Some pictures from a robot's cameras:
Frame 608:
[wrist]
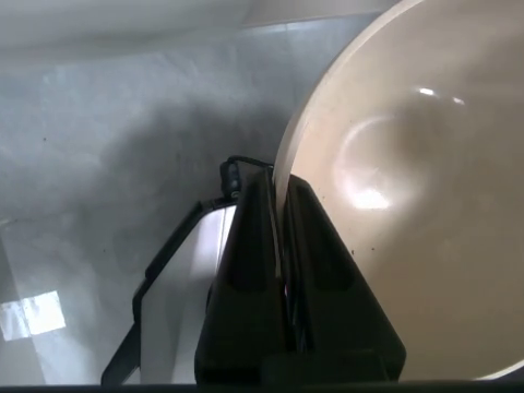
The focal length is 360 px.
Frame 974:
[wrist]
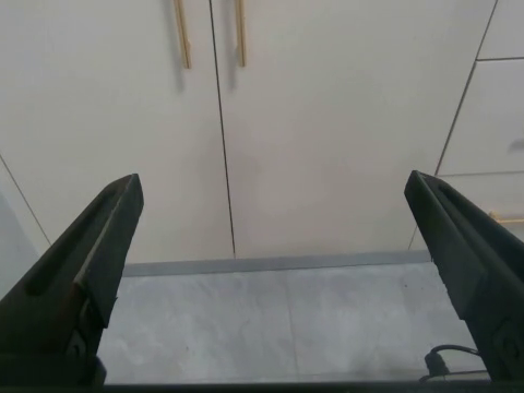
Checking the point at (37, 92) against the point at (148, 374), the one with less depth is the point at (37, 92).
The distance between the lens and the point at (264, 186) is 70.1 centimeters.
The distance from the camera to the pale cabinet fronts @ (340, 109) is 60.9 centimeters.
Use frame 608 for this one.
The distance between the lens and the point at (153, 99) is 61.9 centimeters.
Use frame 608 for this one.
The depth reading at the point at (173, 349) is 47.0 centimeters.
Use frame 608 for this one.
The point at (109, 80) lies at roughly 59.8 centimeters from the camera.
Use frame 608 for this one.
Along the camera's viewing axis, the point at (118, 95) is 60.5 centimeters out.
